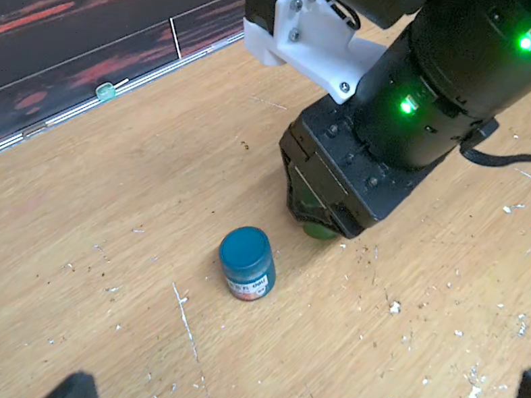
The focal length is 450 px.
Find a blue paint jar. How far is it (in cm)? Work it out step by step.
Location: (247, 246)
Opposite edges: (223, 270), (273, 256)
Size in the image = sqrt((273 - 223)^2 + (270 - 256)^2) = 52 px
Physical size ≈ 3.1 cm
Depth = focal length * physical size / size in the image = 450 * 3.1 / 52 = 26.8 cm
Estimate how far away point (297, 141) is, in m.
0.237
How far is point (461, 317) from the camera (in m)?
0.277
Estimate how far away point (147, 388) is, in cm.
26.2
